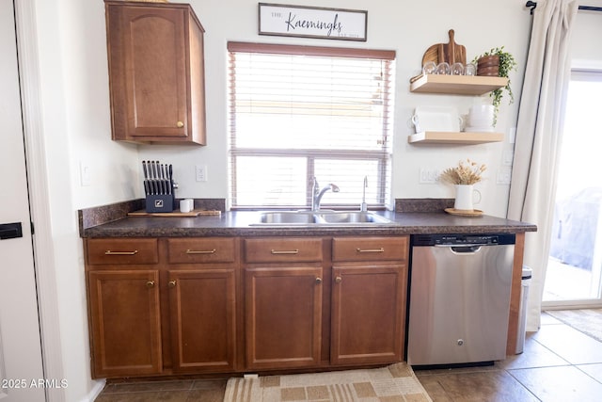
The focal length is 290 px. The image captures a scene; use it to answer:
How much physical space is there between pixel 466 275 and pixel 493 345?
0.52m

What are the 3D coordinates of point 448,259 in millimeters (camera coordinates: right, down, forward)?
(868, 344, 1682)

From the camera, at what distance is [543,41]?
7.01 ft

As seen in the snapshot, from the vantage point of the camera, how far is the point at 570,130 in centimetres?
253

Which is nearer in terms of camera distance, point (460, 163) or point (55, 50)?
point (55, 50)

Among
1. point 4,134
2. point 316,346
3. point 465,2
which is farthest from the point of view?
point 465,2

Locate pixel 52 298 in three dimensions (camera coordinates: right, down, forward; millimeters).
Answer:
(-1210, 476, 1386)

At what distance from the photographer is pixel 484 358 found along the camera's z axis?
71.0 inches

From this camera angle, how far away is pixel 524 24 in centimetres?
223

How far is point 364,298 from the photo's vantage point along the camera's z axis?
1.67 metres

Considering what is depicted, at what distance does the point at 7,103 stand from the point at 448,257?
7.70ft

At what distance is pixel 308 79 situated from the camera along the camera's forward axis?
2.20m

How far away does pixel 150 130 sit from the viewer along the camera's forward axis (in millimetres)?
1731

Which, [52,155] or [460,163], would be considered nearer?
[52,155]

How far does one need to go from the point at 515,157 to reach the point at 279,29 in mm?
2077

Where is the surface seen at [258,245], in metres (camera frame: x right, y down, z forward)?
(-0.24, 0.25, 1.58)

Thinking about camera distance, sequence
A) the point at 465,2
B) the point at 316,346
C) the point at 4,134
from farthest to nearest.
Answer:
the point at 465,2 → the point at 316,346 → the point at 4,134

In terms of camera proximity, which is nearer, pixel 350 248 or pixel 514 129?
pixel 350 248

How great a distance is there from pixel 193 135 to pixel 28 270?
3.50 ft

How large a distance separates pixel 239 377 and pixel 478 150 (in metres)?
2.40

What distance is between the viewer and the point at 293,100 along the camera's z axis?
2203 millimetres

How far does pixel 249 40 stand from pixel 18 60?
51.4 inches

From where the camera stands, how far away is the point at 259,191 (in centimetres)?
226
